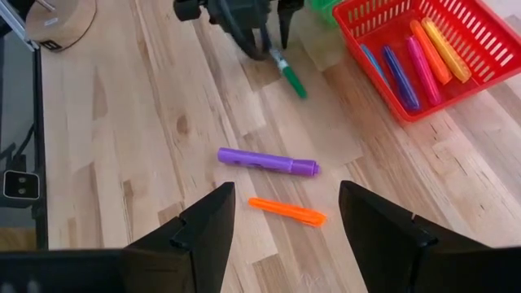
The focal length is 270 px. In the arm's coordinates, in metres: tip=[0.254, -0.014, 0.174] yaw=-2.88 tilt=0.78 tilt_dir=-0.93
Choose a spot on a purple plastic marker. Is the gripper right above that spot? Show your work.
Purple plastic marker: pixel (267, 163)
Going straight down, the gripper lands at: (336, 222)
Gap right in the picture ≈ -0.069 m
Gap up in the picture ≈ 0.065 m
Picture right, in the arm's axes = (cos(yaw), sin(yaw)) = (cos(-2.88), sin(-2.88)) = (-0.966, -0.259)
Picture up, in the arm's axes = (-sin(yaw), cos(yaw)) = (0.259, -0.966)
Move = gap right · picture right + gap up · picture up = -0.069 · (-0.966, -0.259) + 0.065 · (0.259, -0.966) = (0.083, -0.045) m
Goal = tip + move = (0.254, -0.014) + (0.083, -0.045) = (0.337, -0.059) m
Distance to move = √(0.083² + (-0.045)²) = 0.094 m
Lined up (within 0.02 m)? 0.094 ≥ 0.02, so no
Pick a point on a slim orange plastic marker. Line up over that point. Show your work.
Slim orange plastic marker: pixel (287, 212)
Going straight down, the gripper lands at: (336, 222)
Gap right in the picture ≈ -0.050 m
Gap up in the picture ≈ 0.010 m
Picture right, in the arm's axes = (cos(yaw), sin(yaw)) = (cos(-2.88), sin(-2.88)) = (-0.966, -0.259)
Picture up, in the arm's axes = (-sin(yaw), cos(yaw)) = (0.259, -0.966)
Move = gap right · picture right + gap up · picture up = -0.050 · (-0.966, -0.259) + 0.010 · (0.259, -0.966) = (0.051, 0.003) m
Goal = tip + move = (0.254, -0.014) + (0.051, 0.003) = (0.305, -0.011) m
Distance to move = √(0.051² + 0.003²) = 0.051 m
Lined up before moving (within 0.02 m)? 0.051 ≥ 0.02, so no
